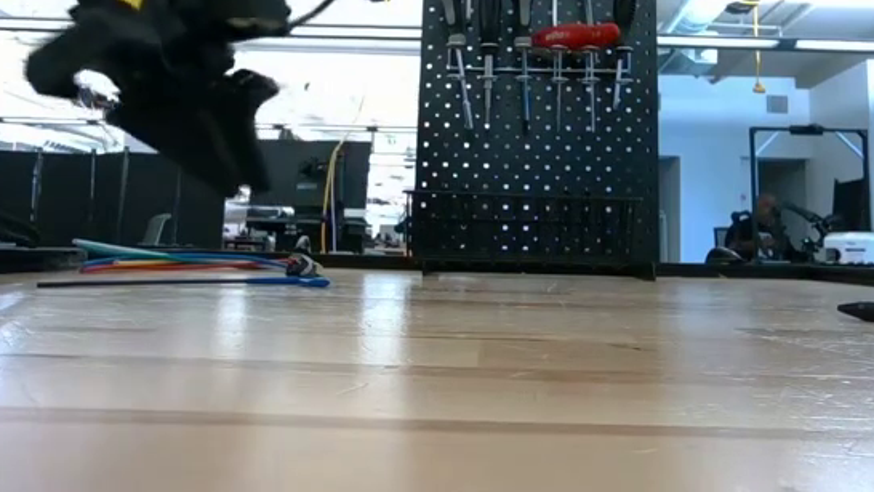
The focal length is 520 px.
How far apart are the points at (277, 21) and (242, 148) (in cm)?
9.2
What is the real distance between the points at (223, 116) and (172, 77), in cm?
8.0
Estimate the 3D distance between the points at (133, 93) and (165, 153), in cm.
3.8
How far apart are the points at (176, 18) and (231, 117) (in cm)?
7.6
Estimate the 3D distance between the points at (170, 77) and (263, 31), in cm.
8.3
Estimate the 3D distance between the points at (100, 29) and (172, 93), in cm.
5.7
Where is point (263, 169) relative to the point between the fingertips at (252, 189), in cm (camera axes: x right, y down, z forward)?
0.0, -1.5, 1.7
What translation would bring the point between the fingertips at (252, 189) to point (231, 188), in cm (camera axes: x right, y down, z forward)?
-0.3, 0.0, -2.3
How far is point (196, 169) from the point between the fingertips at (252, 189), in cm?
3.8
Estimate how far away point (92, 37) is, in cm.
25.0
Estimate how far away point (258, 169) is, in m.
0.365
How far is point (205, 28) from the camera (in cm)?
32.9
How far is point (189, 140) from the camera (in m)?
0.315
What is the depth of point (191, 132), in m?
0.315
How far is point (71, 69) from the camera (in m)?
0.251
